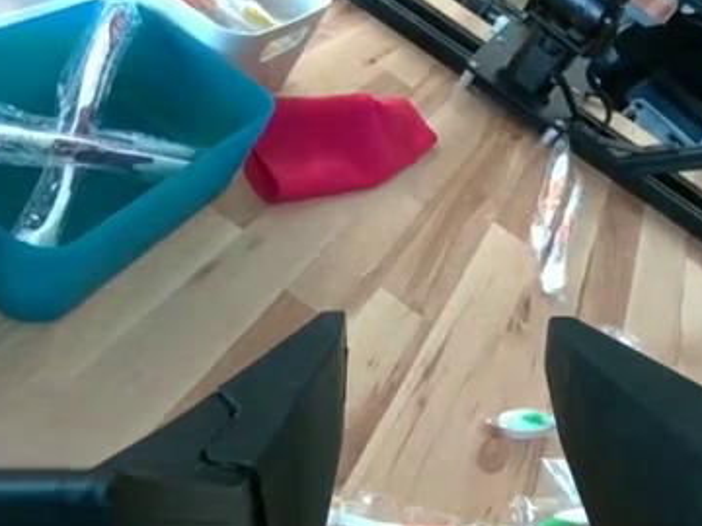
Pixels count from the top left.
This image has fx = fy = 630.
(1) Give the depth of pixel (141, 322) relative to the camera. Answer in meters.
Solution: approx. 0.33 meters
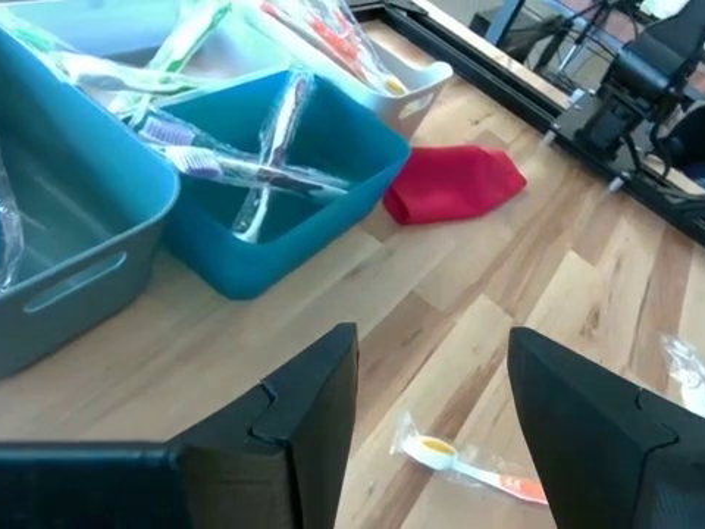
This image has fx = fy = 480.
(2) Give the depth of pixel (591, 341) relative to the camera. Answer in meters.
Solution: approx. 0.40 meters
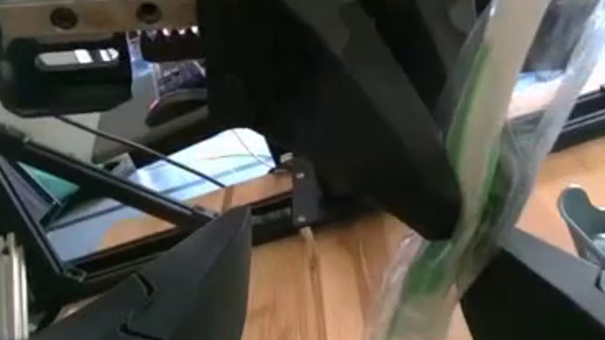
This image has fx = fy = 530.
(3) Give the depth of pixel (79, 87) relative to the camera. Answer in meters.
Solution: approx. 0.15 meters
